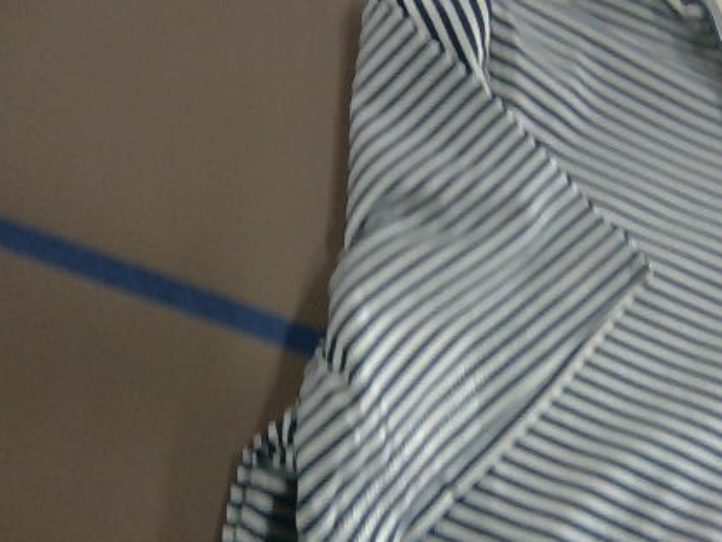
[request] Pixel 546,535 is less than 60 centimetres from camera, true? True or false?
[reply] true
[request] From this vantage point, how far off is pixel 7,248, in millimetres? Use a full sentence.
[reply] In this image, the depth of pixel 7,248 is roughly 271 millimetres.
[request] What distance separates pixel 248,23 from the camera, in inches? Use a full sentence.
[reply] The z-distance from the camera to pixel 248,23 is 12.4 inches.
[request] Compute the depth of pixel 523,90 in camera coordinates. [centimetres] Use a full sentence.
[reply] Pixel 523,90 lies at roughly 32.7 centimetres from the camera.
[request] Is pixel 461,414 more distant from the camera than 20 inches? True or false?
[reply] false
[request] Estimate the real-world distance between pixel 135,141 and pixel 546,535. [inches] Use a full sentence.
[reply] Pixel 135,141 and pixel 546,535 sit about 8.0 inches from each other.
